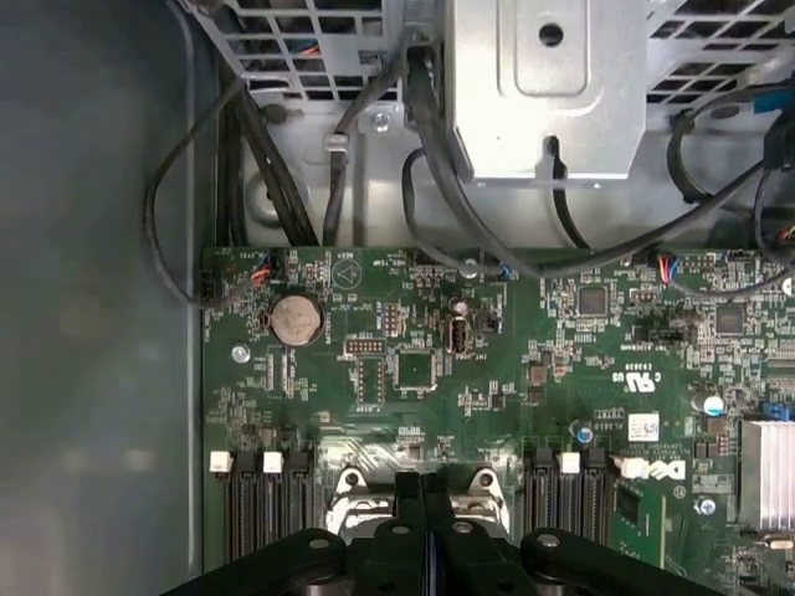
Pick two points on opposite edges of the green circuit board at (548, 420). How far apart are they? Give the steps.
Actual size ≈ 22.5 cm
Opposite edges: (203, 406), (739, 428)
Apparent size = √((739 − 203)² + (428 − 406)²) = 536 px
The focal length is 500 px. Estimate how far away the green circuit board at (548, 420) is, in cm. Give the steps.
Depth = focal length × actual size / apparent size = 500 × 22.5 / 536 = 21.0 cm
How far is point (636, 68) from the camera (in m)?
0.12
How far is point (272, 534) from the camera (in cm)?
20.3
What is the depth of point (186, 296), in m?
0.18
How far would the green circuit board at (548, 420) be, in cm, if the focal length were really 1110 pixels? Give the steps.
Depth = focal length × actual size / apparent size = 1110 × 22.5 / 536 = 46.6 cm
